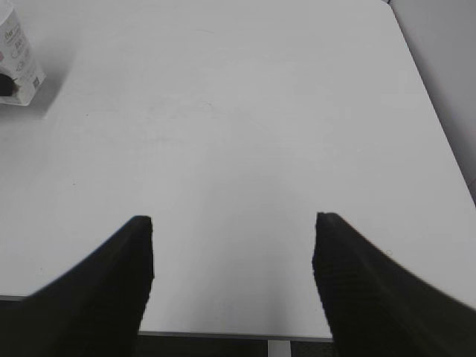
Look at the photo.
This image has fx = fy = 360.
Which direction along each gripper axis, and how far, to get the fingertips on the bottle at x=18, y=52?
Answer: To get to the bottle at x=18, y=52: 0.229 m to the left, 0.019 m up and 0.319 m forward.
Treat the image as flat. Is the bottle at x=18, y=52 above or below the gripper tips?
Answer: In the image, the bottle at x=18, y=52 is above the gripper tips.
